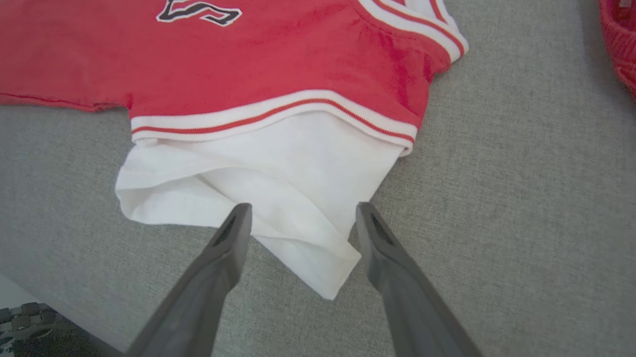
> Camera distance of pixel [554, 157]? Answer in a sentence.
Pixel [554, 157] sits about 13.4 cm away.
> Camera distance of pixel [281, 262]? Answer in a sentence.
Pixel [281, 262] sits about 13.6 cm away.
> Camera distance of pixel [553, 285]? Answer in a sentence.
Pixel [553, 285] sits about 11.7 cm away.
> Camera distance of pixel [590, 180]? Answer in a sentence.
Pixel [590, 180] sits about 12.9 cm away.
